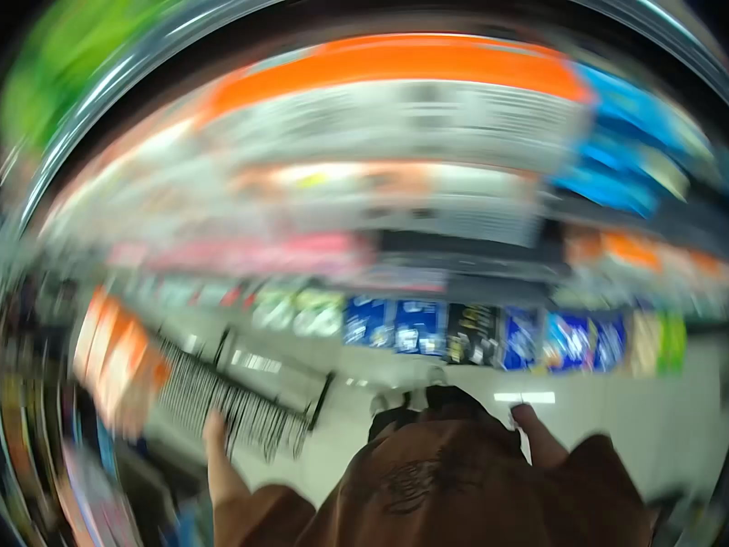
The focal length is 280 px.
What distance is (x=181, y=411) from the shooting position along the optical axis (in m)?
0.815

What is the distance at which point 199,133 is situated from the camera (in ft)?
0.606

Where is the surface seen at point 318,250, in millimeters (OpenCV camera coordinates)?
(-84, -42, 500)

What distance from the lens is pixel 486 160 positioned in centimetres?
19.5

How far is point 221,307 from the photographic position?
1.593 metres

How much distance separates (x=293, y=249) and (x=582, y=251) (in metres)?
0.583

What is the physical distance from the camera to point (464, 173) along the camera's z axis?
22.1 centimetres

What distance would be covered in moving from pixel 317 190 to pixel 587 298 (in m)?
0.829

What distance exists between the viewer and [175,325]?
1532 mm

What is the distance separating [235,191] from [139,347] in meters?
0.706

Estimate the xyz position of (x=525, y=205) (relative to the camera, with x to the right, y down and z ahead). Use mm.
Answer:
(157, -69, 237)

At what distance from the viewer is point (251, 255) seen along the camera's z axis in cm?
54.7

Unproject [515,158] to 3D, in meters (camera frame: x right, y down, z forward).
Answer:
(0.116, -0.092, 0.182)

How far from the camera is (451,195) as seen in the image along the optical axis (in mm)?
246

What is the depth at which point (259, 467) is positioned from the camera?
0.741 m
